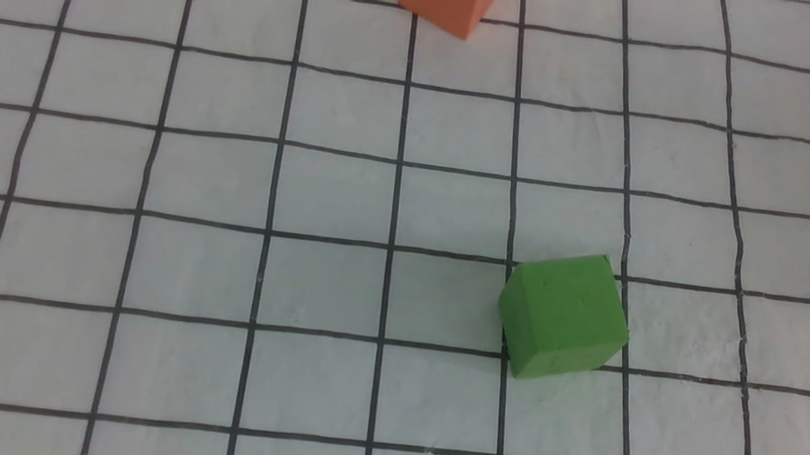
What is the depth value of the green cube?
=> 281 mm
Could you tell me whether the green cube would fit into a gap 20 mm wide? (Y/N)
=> N
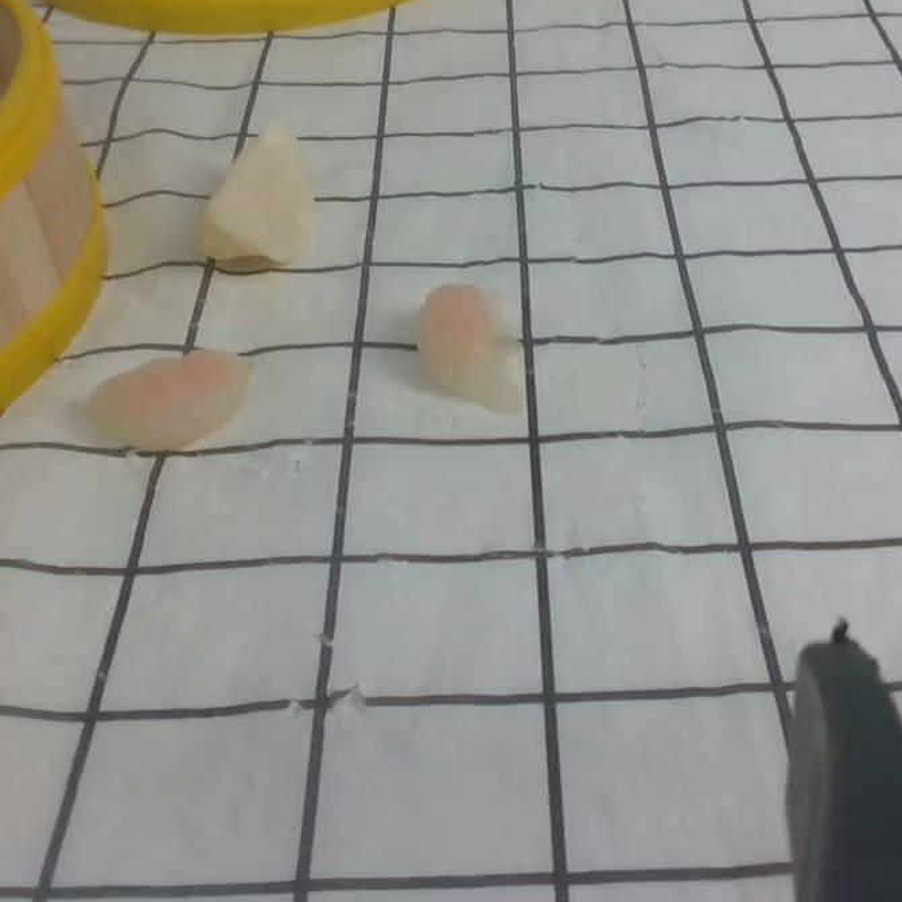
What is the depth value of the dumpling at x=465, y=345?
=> 335 mm
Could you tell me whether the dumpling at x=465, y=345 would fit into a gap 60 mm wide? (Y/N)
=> Y
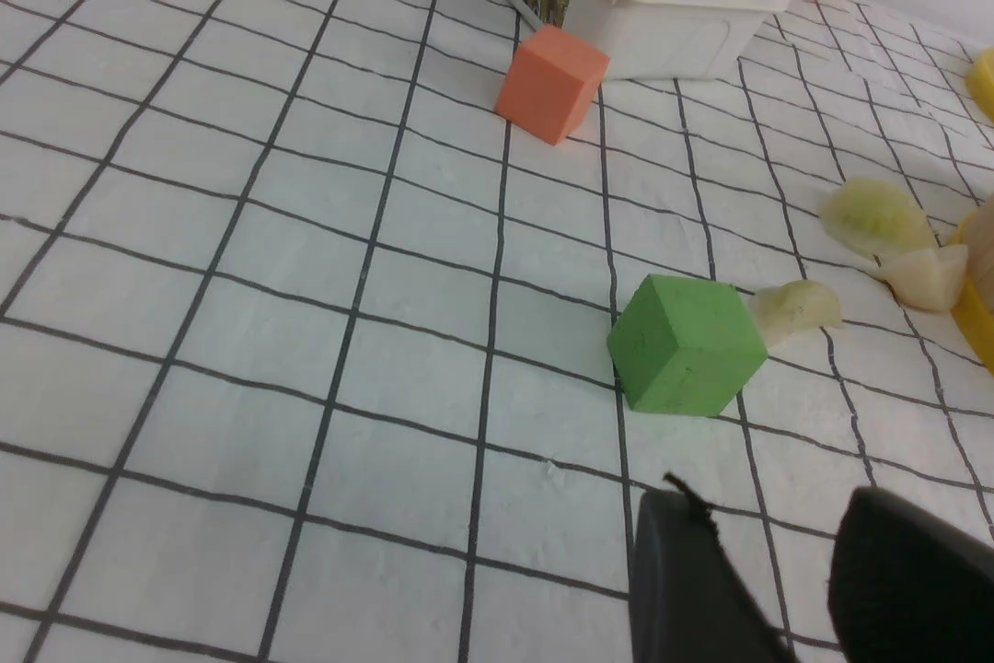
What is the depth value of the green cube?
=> 268 mm
